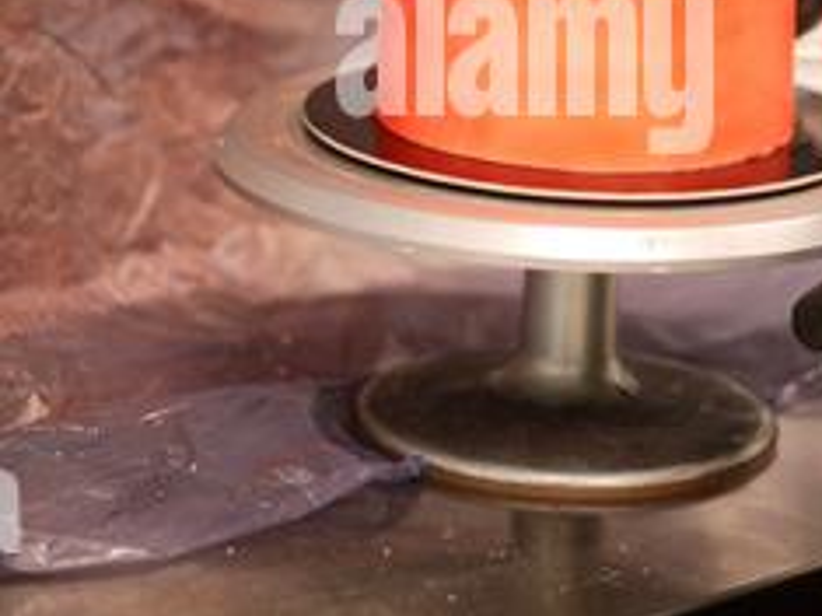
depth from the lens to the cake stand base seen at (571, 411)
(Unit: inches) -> 68.8
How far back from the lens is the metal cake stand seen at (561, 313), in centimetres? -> 175.2
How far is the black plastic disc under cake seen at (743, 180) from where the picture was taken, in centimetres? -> 166.2
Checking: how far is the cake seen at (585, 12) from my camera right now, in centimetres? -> 163.7
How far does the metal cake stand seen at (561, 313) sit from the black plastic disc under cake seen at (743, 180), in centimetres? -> 13.4
